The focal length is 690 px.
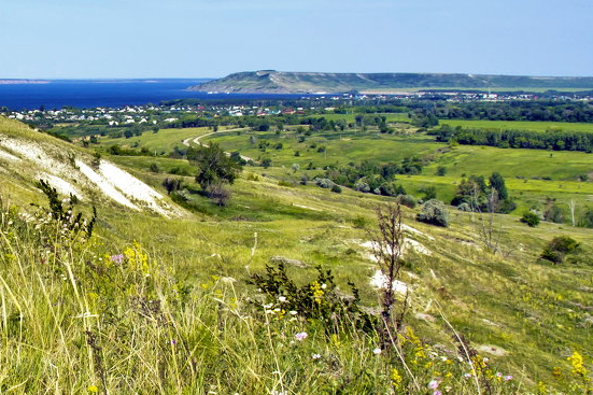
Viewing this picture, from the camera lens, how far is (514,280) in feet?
165

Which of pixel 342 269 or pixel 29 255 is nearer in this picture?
pixel 29 255

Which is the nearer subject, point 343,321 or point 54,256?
point 54,256

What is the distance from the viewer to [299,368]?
3690mm

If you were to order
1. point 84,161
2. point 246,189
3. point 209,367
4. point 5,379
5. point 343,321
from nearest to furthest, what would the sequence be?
point 5,379 < point 209,367 < point 343,321 < point 84,161 < point 246,189

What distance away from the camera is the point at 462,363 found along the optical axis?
4.49 meters

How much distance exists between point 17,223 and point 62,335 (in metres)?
3.12

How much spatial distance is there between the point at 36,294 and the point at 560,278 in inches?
2232

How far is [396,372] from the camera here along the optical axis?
3963 mm

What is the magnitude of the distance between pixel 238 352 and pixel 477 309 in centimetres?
3759

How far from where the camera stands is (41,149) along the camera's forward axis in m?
45.3

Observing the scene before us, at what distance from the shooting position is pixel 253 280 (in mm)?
10635

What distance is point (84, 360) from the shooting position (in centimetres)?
321

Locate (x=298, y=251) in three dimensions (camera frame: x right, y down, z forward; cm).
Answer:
(1, 278, 3537)

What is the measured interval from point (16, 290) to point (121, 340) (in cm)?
70

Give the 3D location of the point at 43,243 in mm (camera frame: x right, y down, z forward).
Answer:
(-2065, 381, 5386)

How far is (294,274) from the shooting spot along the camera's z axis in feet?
97.5

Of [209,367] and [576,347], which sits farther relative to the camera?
[576,347]

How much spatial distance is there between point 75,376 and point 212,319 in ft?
4.94

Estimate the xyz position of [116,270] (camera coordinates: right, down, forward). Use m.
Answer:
(-1.38, 0.57, 5.14)

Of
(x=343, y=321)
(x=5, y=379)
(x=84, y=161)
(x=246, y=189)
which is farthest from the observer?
(x=246, y=189)

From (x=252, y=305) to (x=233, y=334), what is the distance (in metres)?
1.34

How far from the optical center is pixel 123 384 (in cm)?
321
